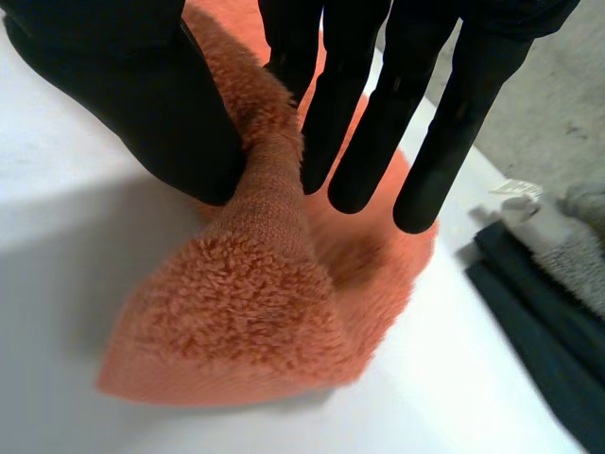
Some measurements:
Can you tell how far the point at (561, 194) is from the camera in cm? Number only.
55.8

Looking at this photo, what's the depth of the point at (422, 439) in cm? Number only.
14.0

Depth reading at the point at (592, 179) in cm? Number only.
53.3

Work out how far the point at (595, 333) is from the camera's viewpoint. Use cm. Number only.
20.4

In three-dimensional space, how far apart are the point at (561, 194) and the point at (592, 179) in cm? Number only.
4.2

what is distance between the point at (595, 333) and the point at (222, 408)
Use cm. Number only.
21.0

